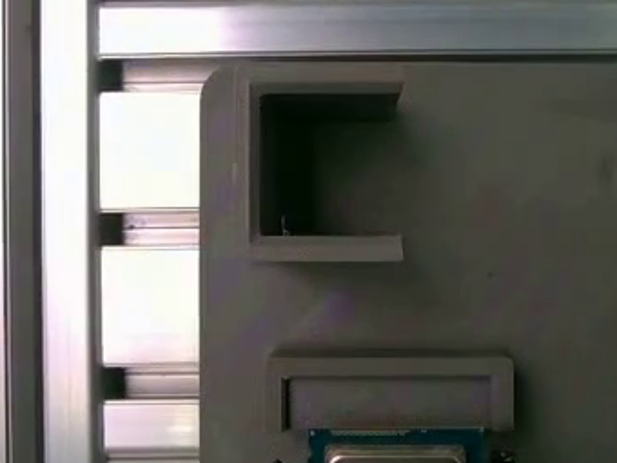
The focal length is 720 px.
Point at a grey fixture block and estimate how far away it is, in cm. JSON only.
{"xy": [336, 391], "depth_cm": 16.9}
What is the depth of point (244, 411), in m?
0.178
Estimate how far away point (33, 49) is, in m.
0.188
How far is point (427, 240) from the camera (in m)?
0.180
